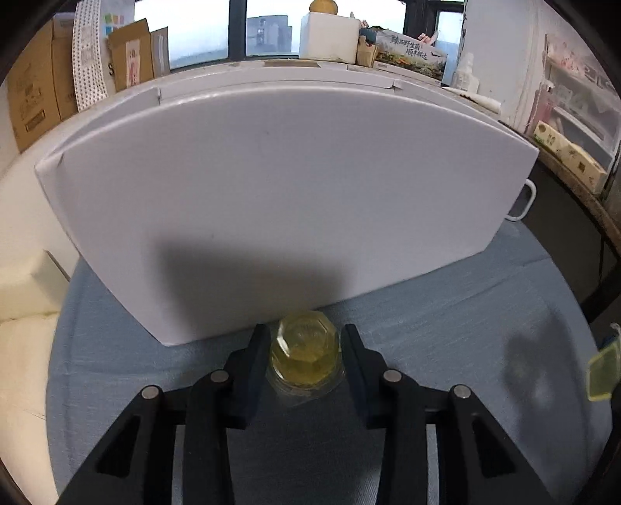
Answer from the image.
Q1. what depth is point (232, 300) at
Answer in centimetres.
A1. 10.5cm

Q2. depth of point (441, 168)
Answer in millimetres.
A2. 83mm

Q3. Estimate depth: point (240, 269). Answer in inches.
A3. 3.6in

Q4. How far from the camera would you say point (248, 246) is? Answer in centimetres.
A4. 8.3cm

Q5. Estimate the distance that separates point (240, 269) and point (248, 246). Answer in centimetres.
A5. 1.2cm

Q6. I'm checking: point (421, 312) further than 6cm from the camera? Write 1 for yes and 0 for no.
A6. 1

